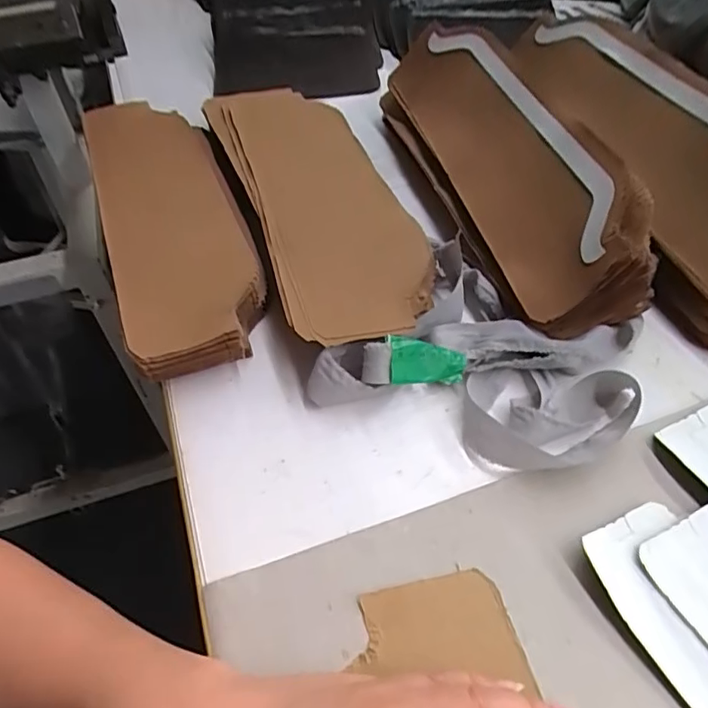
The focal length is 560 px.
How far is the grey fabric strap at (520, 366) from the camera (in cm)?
39.8
